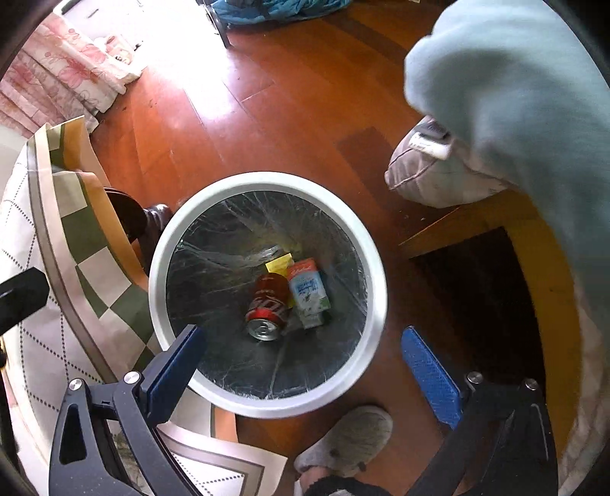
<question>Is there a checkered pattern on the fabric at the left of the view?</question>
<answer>Yes, there is.</answer>
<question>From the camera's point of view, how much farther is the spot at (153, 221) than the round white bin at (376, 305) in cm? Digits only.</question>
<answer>29.0</answer>
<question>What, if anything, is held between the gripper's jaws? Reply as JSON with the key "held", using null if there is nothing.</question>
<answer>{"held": null}</answer>
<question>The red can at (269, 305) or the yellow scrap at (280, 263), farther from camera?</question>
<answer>yellow scrap</answer>
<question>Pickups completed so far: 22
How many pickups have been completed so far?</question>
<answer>So far, 22 pickups have been completed.</answer>
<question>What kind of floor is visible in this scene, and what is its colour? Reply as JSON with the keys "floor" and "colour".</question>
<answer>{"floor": "wood", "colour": "reddish-brown"}</answer>
